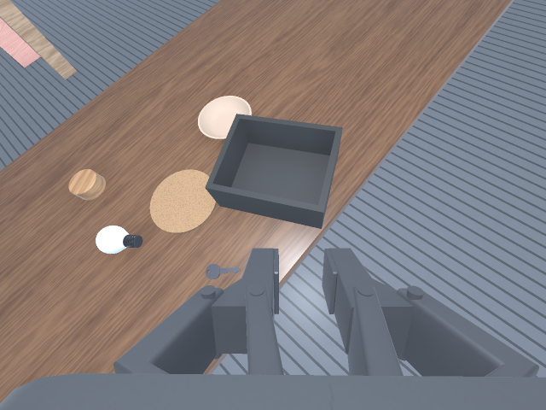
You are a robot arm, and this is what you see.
1. In the robot's wrist image, does the tool tip move up or down to aim at the bowl at <221, 115>?
up
2. Which one is closer to the fingertips here, the bulb at <116, 240> or the key at <217, 271>?
the key
3. Along the tool's up/down axis, how far is point <212, 275> from the gripper's pointing line?
0.128m down
4. Is the gripper going to be short of the coaster at <182, 202> even after moving 0.1m in the direction it points? Yes or no?
yes
5. How far must the fingertips go to be at the bin at <276, 168>?
0.269m
6. Distance from the end of the fingers to the cylinder at <87, 184>, please.
0.398m
7. Figure out the distance from the fingertips to point <326, 107>.
0.354m
